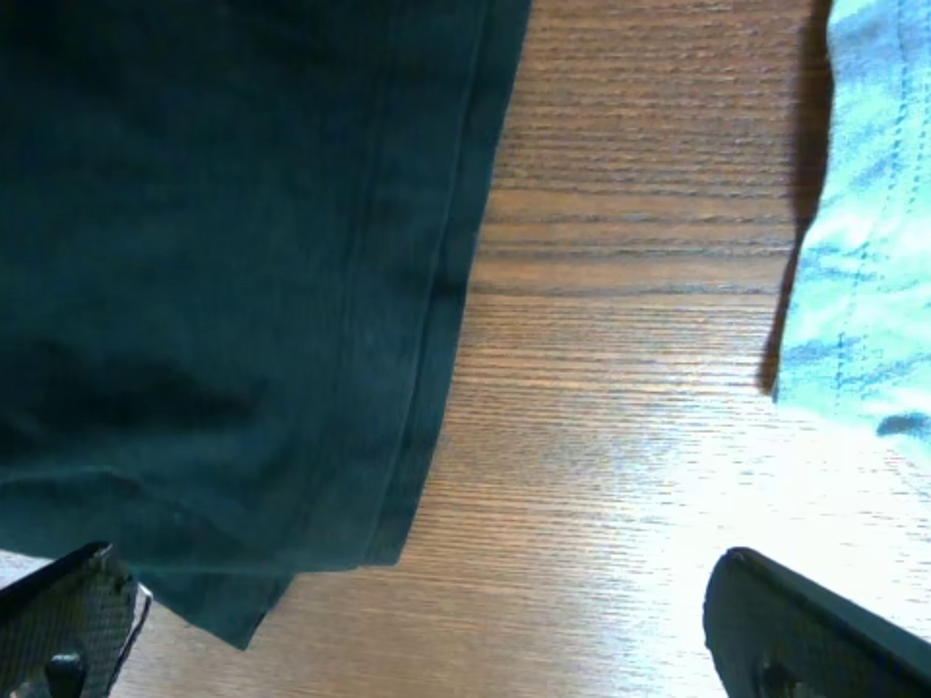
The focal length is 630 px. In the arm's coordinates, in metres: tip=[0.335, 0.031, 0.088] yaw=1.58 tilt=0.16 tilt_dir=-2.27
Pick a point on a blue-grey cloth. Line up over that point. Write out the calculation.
Blue-grey cloth: at (912, 349)
Where the gripper would land: (459, 363)
Offset right in the picture: about 0.118 m
Offset up in the picture: about 0.011 m
Picture right, in the arm's axes = (cos(yaw), sin(yaw)) = (cos(1.58), sin(1.58)) = (-0.009, 1.000)
Picture up, in the arm's axes = (-sin(yaw), cos(yaw)) = (-1.000, -0.009)
Move = offset right * picture right + offset up * picture up = 0.118 * (-0.009, 1.000) + 0.011 * (-1.000, -0.009) = (-0.012, 0.118) m
New position = tip + move = (0.335, 0.031) + (-0.012, 0.118) = (0.323, 0.149) m
Distance to move = sqrt((-0.012)^2 + 0.118^2) = 0.119 m
Lined up to begin with (within 0.02 m)? 0.119 >= 0.02, so no
